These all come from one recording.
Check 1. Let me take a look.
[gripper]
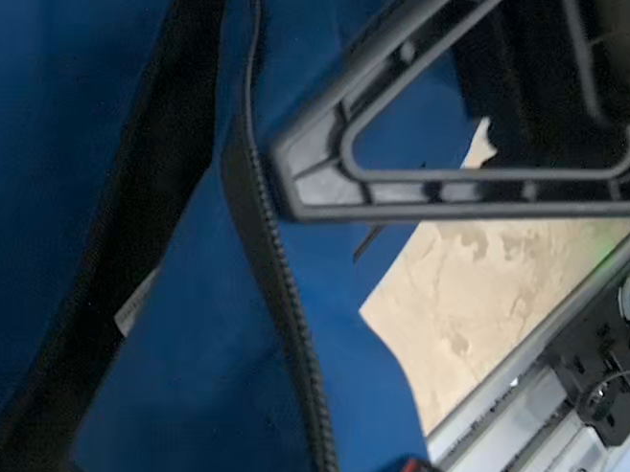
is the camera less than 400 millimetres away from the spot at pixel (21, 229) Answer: yes
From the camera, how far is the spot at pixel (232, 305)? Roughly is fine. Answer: approximately 120 millimetres
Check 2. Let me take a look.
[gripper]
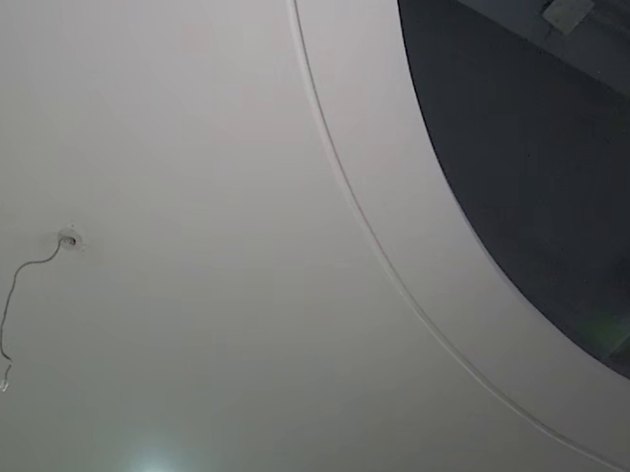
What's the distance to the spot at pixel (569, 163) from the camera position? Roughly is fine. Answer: approximately 2001 millimetres
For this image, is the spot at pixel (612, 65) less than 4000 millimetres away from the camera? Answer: yes
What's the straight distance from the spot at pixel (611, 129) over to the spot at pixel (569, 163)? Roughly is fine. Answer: approximately 128 millimetres
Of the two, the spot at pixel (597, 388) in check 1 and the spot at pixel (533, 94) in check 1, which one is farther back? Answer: the spot at pixel (597, 388) in check 1
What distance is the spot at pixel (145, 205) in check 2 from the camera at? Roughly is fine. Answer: approximately 1597 millimetres
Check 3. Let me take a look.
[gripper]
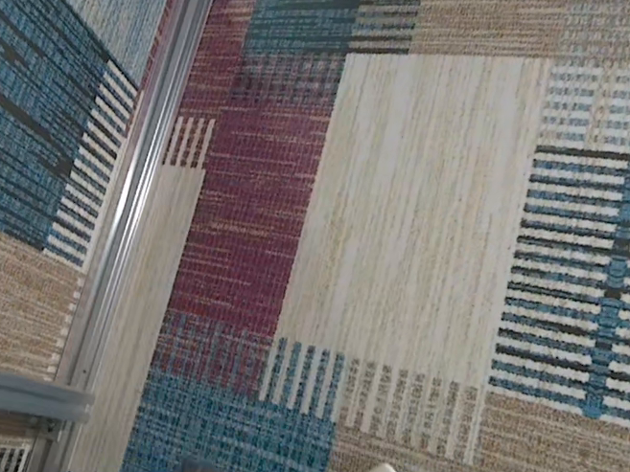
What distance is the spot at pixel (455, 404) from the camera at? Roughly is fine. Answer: approximately 593 millimetres
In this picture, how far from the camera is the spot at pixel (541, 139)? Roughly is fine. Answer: approximately 645 millimetres
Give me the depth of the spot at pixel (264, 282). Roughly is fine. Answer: approximately 677 millimetres
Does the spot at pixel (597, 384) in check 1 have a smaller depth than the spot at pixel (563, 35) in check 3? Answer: yes
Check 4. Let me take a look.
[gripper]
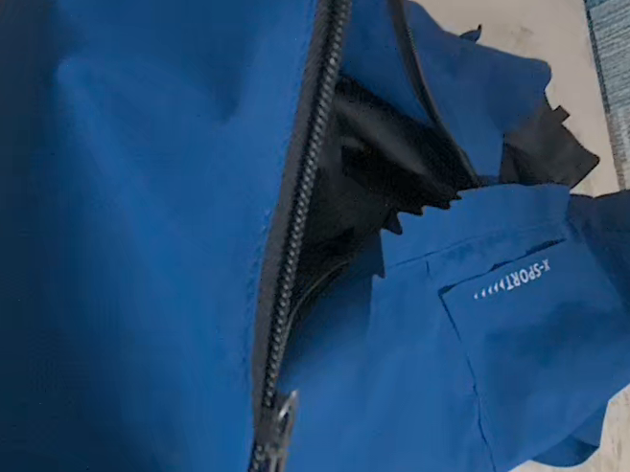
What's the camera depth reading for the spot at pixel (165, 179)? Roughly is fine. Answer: approximately 106 millimetres
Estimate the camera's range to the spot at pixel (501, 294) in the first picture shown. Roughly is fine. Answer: approximately 419 millimetres
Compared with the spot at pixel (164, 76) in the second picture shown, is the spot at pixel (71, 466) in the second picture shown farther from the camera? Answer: yes
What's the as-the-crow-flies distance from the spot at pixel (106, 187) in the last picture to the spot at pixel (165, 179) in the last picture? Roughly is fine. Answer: approximately 11 millimetres
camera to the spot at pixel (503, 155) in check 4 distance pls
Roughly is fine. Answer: approximately 526 millimetres
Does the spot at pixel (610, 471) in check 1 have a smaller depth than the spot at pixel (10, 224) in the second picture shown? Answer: yes
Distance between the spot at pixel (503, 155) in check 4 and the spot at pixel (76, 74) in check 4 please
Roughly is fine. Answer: approximately 457 millimetres
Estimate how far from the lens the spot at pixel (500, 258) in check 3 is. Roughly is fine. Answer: approximately 622 millimetres
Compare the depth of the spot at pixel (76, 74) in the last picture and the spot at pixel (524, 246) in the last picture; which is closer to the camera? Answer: the spot at pixel (76, 74) in the last picture
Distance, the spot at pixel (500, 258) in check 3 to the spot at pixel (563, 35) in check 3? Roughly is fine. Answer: approximately 211 millimetres
